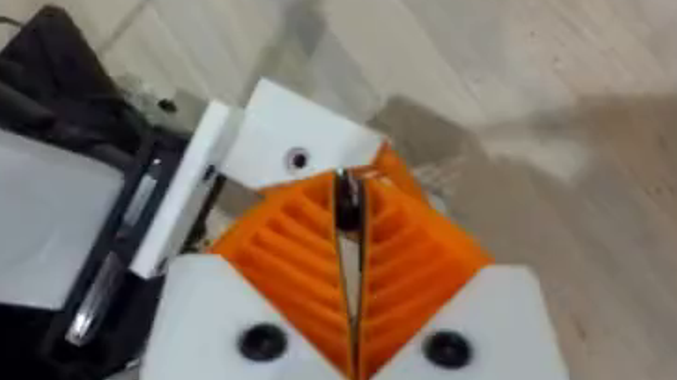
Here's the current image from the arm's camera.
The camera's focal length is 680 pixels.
the spot at pixel x=106, y=197 depth (cm)	25
distance from camera to the spot at pixel x=572, y=65 (cm)	38
camera range to the spot at pixel x=451, y=215 (cm)	41
shallower of the spot at pixel x=434, y=34 and the spot at pixel x=63, y=353	spot at pixel x=63, y=353
sensor-to-spot at pixel x=575, y=223 distance (cm)	39
Euclidean distance the spot at pixel x=575, y=223 to the spot at pixel x=434, y=34 (cm)	14
3D dist the spot at pixel x=505, y=4 to the spot at pixel x=572, y=65 (cm)	5
